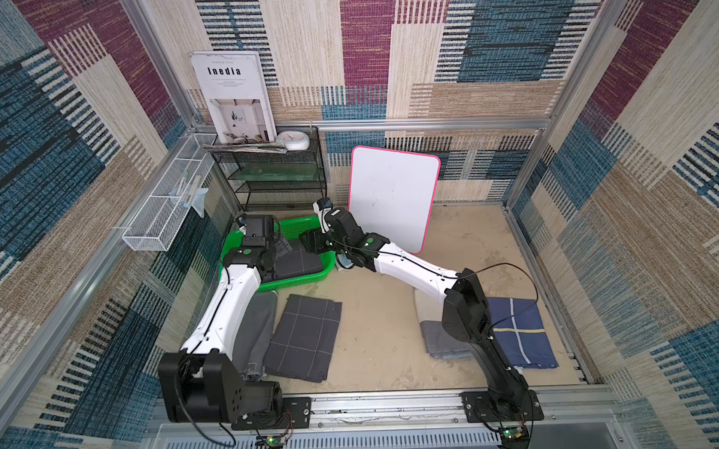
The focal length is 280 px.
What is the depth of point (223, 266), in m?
0.545
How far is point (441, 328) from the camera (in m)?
0.590
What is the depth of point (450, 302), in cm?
52.4
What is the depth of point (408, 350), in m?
0.853
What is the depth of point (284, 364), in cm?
81.5
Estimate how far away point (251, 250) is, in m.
0.579
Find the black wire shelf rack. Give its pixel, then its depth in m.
(293, 179), 0.953 m
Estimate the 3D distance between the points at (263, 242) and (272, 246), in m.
0.114
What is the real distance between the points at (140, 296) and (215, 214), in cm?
43.9
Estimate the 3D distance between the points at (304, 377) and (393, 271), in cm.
43.2
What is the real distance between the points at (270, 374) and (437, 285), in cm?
56.4
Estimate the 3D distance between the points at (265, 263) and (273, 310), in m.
0.378
